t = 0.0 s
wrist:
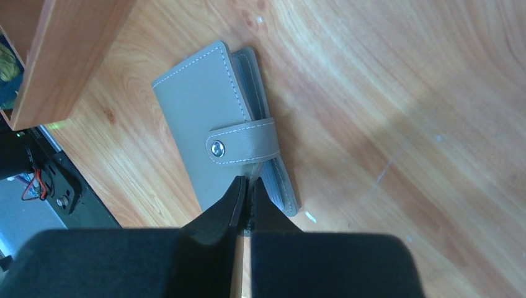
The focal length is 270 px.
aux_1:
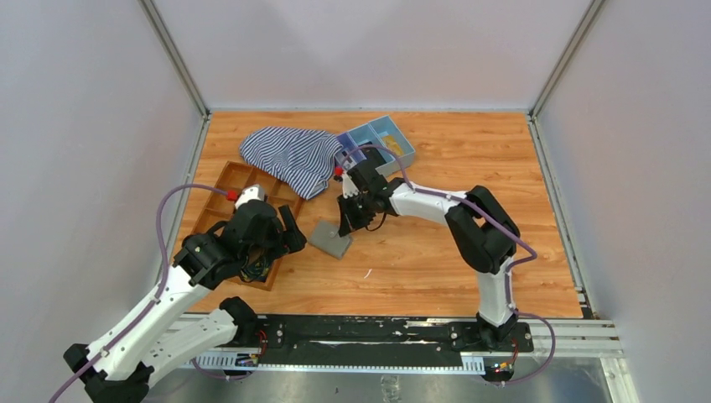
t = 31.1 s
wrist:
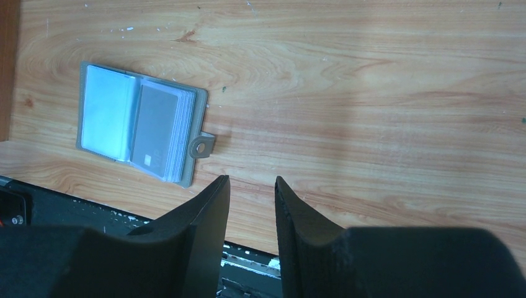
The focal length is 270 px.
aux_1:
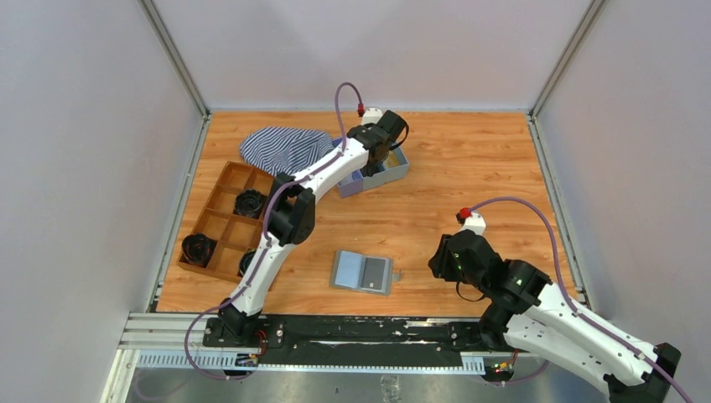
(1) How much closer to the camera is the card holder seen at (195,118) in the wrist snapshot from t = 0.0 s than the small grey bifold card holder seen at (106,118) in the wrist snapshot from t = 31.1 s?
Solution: 136 mm
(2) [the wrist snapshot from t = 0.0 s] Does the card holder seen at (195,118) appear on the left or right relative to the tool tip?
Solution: left
